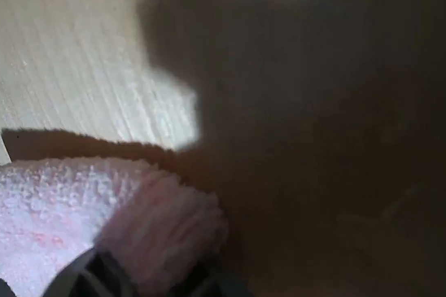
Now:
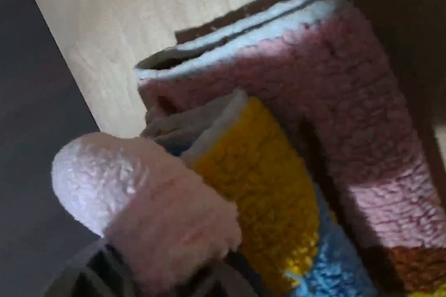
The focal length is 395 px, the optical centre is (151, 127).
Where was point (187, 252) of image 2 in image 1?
moved
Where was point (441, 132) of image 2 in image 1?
out of view
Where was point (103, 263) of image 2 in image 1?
on the gripper
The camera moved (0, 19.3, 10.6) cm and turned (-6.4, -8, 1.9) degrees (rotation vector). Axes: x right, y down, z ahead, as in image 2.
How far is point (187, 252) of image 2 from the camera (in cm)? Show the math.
Same point in image 1: it moved, so can't triangulate
Depth by eye ≈ 10.3 cm
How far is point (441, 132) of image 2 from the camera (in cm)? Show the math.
Same point in image 1: out of view, so can't triangulate
Depth by eye ≈ 10.7 cm
